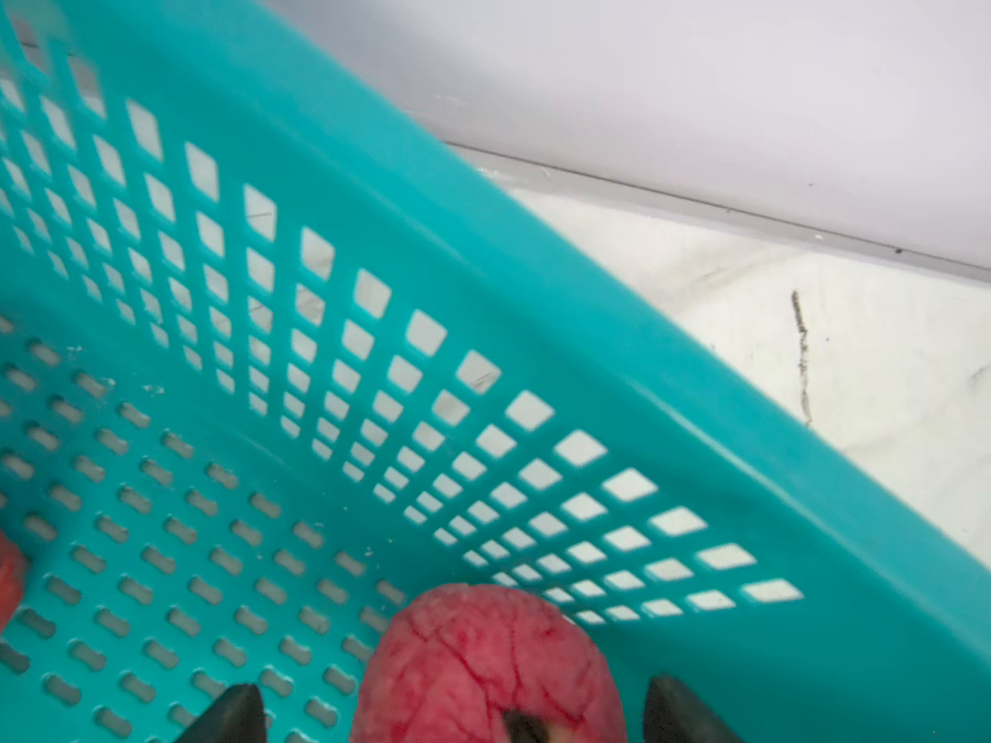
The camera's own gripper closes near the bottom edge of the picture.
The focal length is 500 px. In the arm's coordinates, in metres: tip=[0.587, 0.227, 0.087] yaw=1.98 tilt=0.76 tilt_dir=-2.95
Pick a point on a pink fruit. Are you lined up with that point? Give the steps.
Pink fruit: pixel (486, 730)
Spot straight below the gripper: (444, 705)
Offset right in the picture ≈ 0.008 m
Offset up in the picture ≈ -0.004 m
Picture right, in the arm's axes = (cos(yaw), sin(yaw)) = (cos(1.98), sin(1.98)) = (-0.398, 0.917)
Picture up, in the arm's axes = (-sin(yaw), cos(yaw)) = (-0.917, -0.398)
Move = offset right * picture right + offset up * picture up = 0.008 * (-0.398, 0.917) + (-0.004) * (-0.917, -0.398) = (0.000, 0.009) m
New position = tip + move = (0.587, 0.227) + (0.000, 0.009) = (0.587, 0.236) m
Length of the move = sqrt(0.000^2 + 0.009^2) = 0.009 m
Lined up (within 0.02 m)? 0.009 < 0.02, so yes
